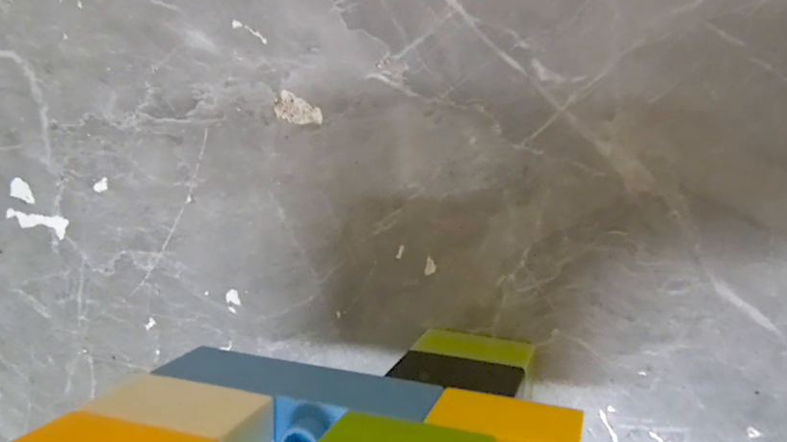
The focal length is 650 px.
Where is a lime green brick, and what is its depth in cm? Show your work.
Position in the image: (437, 342)
Edges: (422, 335), (532, 361)
Apparent size = sqrt((532 - 422)^2 + (361 - 335)^2) = 113 px
Real size ≈ 3.3 cm
Depth = focal length * real size / apparent size = 650 * 3.3 / 113 = 19.0 cm
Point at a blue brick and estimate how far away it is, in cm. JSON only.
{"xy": [315, 394], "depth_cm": 13.5}
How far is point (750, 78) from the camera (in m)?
0.166
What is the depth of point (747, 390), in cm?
17.5
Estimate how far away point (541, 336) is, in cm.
18.5
